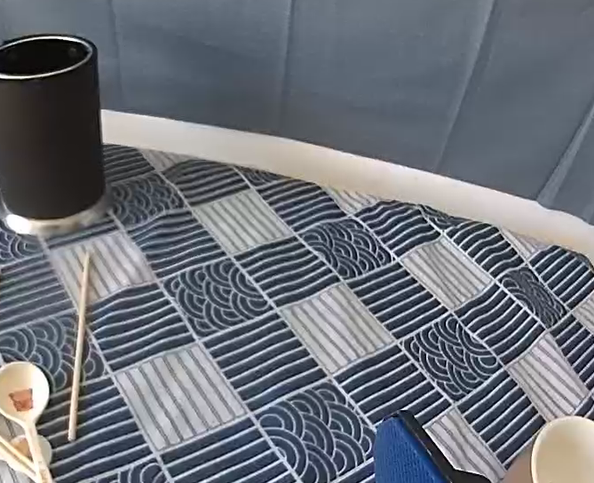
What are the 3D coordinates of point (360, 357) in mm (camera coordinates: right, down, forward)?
(53, 91, 430)

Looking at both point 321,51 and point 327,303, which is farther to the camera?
point 321,51

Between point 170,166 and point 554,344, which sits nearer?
point 554,344

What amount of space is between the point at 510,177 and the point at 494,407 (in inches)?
12.18

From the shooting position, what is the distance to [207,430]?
0.358 meters

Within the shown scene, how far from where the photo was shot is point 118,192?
535mm

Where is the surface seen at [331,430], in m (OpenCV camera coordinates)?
(0.029, 0.133, 0.378)

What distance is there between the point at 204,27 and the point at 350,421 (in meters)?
0.426

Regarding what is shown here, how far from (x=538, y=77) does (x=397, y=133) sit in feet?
0.593

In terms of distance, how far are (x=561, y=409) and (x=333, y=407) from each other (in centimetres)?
21.4

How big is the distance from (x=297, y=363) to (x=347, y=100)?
0.314m

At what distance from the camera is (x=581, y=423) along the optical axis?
1.107 ft

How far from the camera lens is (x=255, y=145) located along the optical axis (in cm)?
64.4

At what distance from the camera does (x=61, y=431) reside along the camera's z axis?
33.0cm

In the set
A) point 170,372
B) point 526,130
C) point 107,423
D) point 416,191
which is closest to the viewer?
point 107,423

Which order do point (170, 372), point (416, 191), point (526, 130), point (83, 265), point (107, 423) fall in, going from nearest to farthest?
point (107, 423) → point (170, 372) → point (83, 265) → point (526, 130) → point (416, 191)

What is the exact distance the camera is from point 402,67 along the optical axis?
56.2cm

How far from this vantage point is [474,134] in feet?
1.972

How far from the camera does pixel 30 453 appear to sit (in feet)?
0.991

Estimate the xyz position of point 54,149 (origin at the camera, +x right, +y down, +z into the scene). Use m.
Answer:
(-0.203, -0.081, 0.429)

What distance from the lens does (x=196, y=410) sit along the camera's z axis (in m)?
0.368

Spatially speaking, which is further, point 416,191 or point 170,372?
point 416,191

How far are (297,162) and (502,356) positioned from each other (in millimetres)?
324
